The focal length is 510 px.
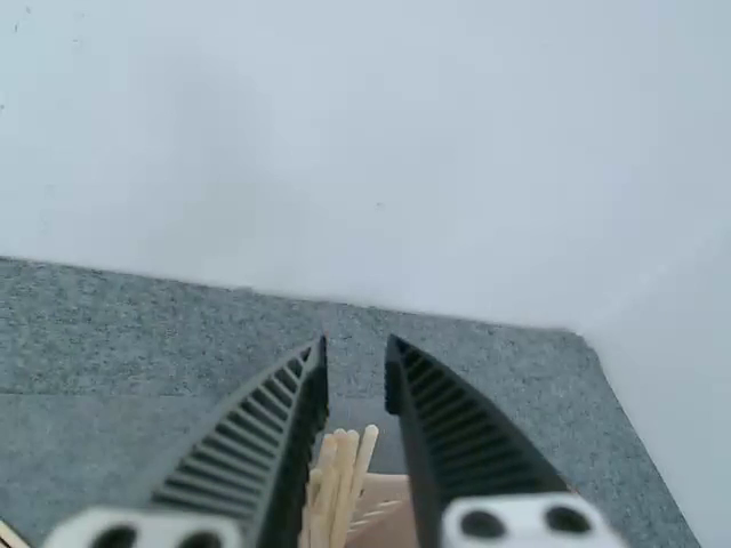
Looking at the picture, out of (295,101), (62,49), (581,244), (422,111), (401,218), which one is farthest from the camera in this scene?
(581,244)

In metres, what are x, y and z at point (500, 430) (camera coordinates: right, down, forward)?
(0.025, 0.029, 0.094)

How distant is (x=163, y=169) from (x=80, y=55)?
0.300 feet

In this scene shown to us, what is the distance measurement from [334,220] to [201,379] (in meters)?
0.173

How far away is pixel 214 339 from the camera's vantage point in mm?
440

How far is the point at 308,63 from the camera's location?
1.127 ft

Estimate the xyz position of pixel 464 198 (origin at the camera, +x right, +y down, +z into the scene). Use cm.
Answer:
(9.3, -7.0, 47.7)

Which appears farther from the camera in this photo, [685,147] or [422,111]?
[685,147]

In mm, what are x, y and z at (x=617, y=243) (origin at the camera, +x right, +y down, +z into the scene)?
(292, -35, 596)

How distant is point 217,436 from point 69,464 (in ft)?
0.965

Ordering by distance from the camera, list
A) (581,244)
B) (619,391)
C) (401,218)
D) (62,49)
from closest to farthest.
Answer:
(62,49) < (401,218) < (581,244) < (619,391)

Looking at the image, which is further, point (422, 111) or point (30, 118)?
point (422, 111)

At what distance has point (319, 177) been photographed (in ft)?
1.369

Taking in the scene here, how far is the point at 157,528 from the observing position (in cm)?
7.1

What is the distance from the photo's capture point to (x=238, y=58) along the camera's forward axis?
0.330 metres

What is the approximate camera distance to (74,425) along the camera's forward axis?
0.340 metres

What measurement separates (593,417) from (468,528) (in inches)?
25.44

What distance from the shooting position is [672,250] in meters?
0.637

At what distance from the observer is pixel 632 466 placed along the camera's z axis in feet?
2.019

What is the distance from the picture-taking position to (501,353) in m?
0.636

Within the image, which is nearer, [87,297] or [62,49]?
[62,49]

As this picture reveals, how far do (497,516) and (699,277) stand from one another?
665 mm

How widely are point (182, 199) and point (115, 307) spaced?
0.103 meters
